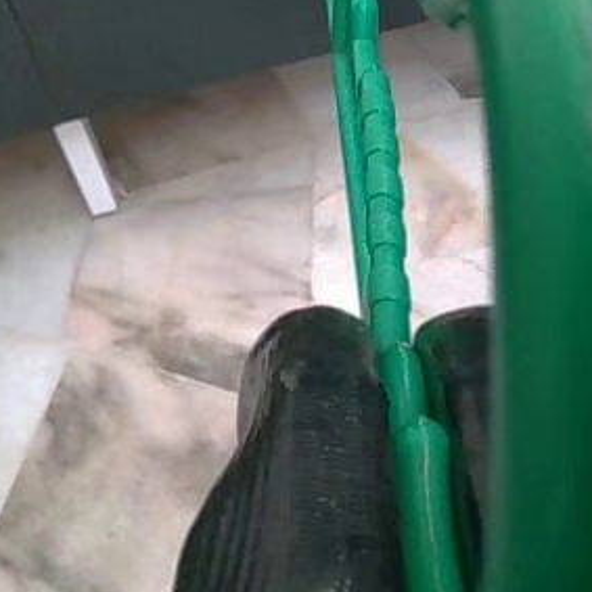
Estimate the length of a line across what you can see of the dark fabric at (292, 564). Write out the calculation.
True size ≈ 1.7 cm
Edge pixels: (187, 539), (400, 590)
Size in pixels = sqrt((400 - 187)^2 + (590 - 539)^2) = 219 px
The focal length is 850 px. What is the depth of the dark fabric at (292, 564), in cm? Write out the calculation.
Depth = focal length * true size / size in pixels = 850 * 1.7 / 219 = 6.6 cm
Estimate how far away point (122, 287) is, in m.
1.04
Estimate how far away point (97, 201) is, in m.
1.10
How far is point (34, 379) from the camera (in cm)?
96.8
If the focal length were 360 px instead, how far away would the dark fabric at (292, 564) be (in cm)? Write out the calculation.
Depth = focal length * true size / size in pixels = 360 * 1.7 / 219 = 2.8 cm
